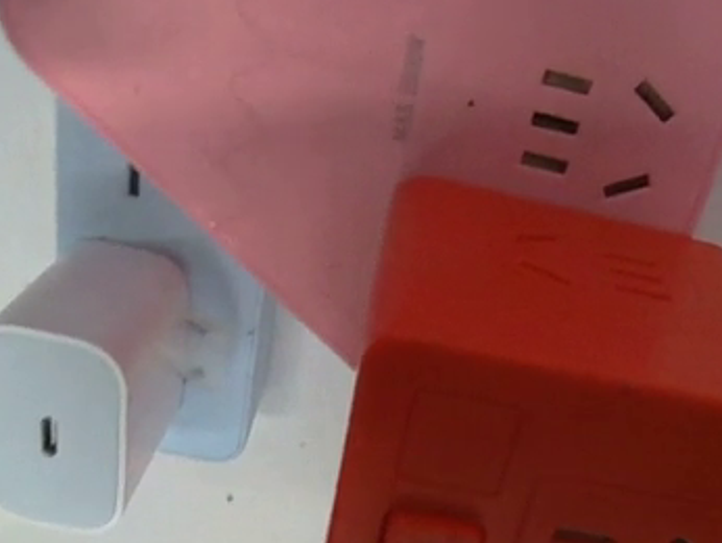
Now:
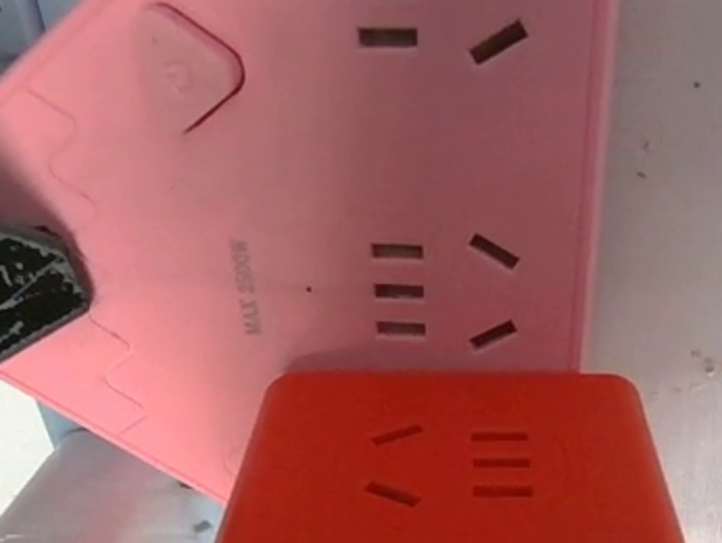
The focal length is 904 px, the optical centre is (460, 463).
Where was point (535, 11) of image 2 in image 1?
out of view
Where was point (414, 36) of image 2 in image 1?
out of view
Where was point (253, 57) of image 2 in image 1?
out of view
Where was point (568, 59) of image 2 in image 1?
out of view
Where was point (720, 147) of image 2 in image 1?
out of view
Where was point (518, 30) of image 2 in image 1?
out of view
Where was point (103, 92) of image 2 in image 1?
out of view
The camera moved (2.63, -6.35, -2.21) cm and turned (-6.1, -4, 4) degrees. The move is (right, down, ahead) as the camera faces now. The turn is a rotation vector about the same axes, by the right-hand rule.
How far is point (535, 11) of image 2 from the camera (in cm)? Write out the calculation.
Match in image 1: out of view, so can't triangulate
Depth by eye: about 11.0 cm
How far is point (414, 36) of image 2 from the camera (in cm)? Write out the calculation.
Match in image 1: out of view, so can't triangulate
Depth by eye: about 11.5 cm
